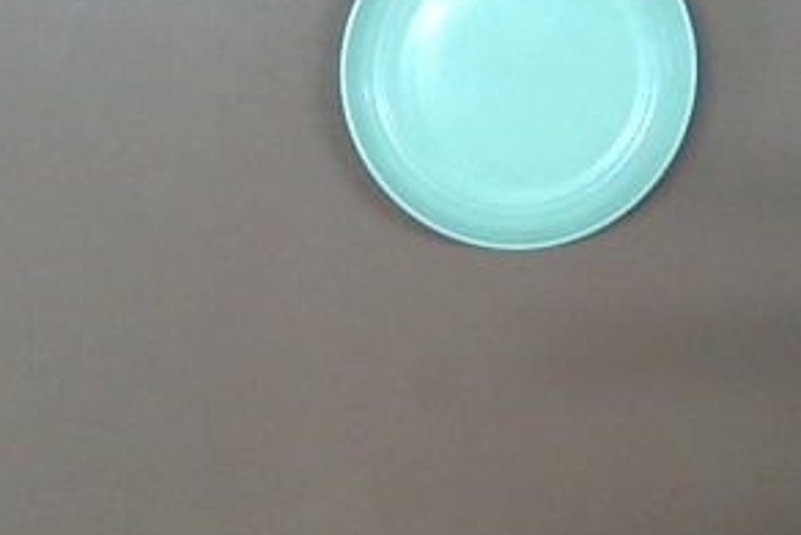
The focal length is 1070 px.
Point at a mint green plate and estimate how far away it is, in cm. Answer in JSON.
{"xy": [517, 67], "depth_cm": 61.9}
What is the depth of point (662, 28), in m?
0.60
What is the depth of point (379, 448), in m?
0.67
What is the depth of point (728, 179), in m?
0.63
